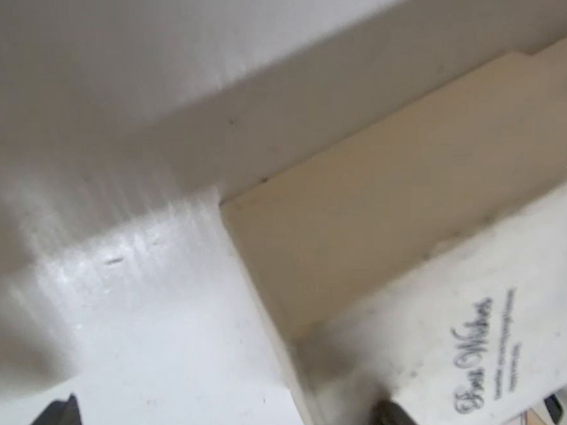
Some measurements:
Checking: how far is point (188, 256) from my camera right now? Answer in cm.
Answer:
I'd say 9.7 cm.
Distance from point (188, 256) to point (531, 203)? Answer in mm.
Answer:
They're about 67 mm apart.
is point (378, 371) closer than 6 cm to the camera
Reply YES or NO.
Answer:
NO
